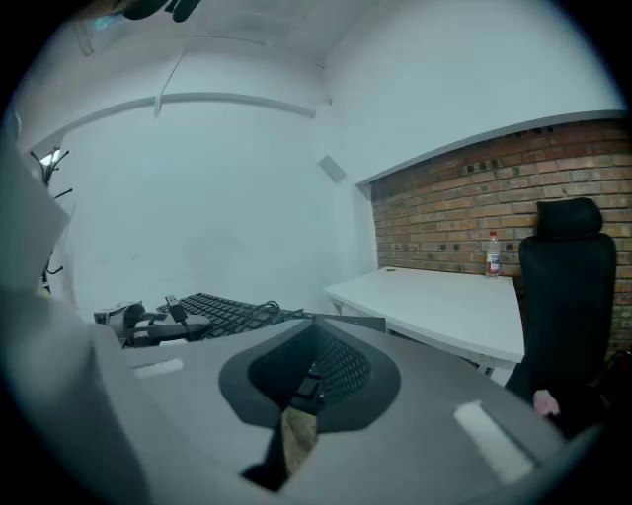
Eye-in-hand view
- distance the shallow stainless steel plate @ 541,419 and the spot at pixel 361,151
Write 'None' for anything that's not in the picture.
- None
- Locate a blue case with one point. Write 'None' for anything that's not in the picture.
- None
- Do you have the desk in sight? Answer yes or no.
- Yes.
